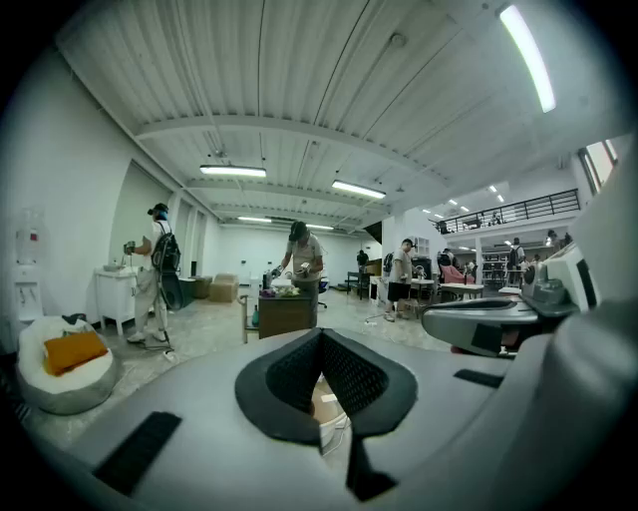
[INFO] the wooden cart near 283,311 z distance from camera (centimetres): 127.2
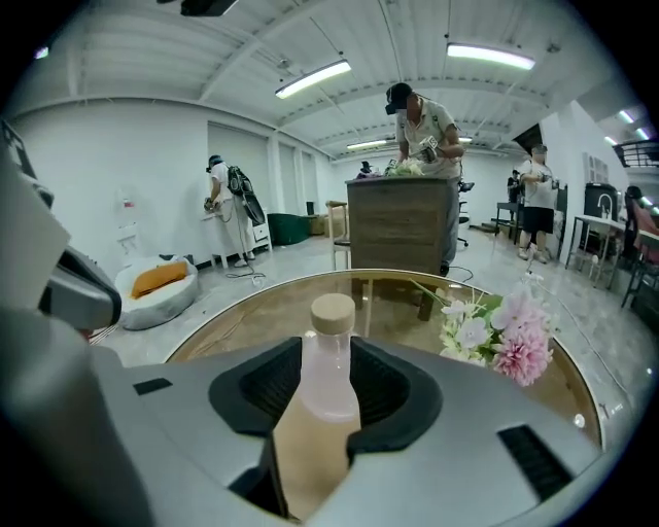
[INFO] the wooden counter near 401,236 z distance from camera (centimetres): 68.7
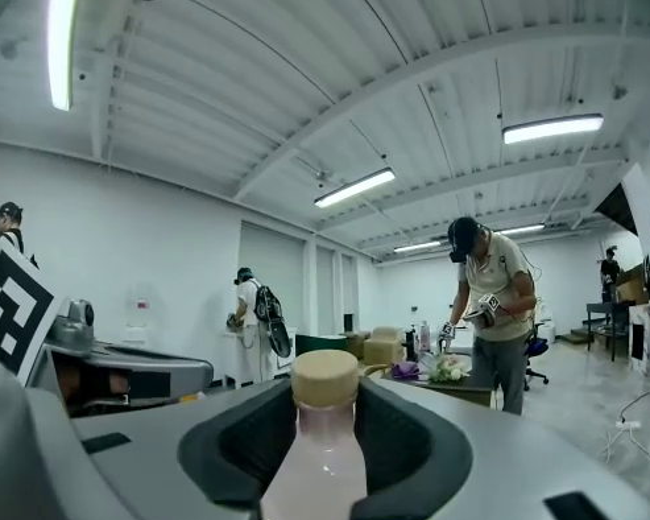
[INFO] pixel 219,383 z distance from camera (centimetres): 223.3
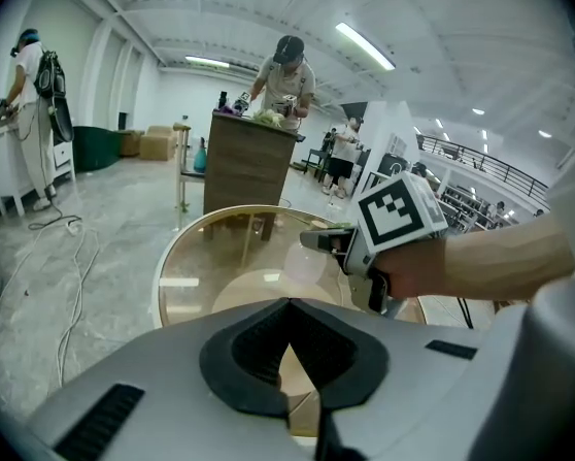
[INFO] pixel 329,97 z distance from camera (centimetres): 365.2
